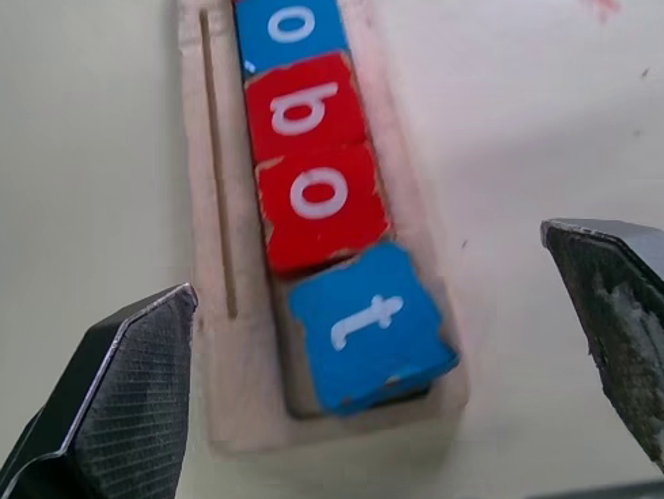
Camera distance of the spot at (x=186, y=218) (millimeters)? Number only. 142
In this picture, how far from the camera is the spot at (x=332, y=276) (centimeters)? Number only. 12.3
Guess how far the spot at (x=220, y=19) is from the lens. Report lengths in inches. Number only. 6.4
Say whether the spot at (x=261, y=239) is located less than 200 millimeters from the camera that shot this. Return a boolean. True
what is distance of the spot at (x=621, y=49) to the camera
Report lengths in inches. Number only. 6.3
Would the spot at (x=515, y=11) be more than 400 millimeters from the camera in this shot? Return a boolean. False
